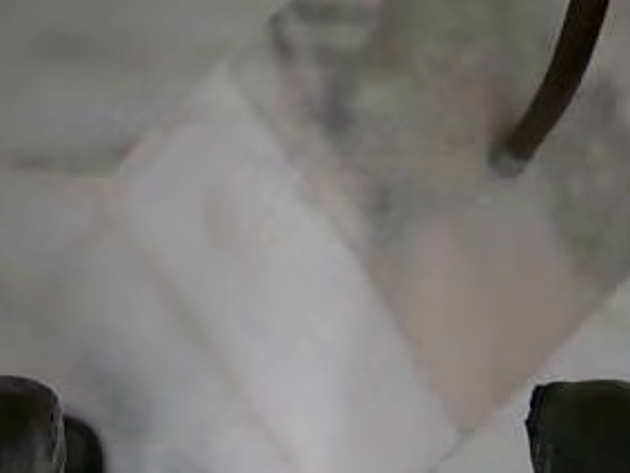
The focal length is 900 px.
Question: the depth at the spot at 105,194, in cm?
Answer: I'd say 61.6 centimeters.

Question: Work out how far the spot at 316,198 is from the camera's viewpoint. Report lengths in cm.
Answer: About 63.7 centimeters from the camera.

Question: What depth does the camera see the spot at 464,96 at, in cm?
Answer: 65.8 centimeters, roughly.

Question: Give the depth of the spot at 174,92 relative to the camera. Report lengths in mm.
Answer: About 629 millimeters.

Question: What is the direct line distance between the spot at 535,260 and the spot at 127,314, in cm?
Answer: They're about 29.6 centimeters apart.

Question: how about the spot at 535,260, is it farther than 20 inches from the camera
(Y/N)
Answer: Y

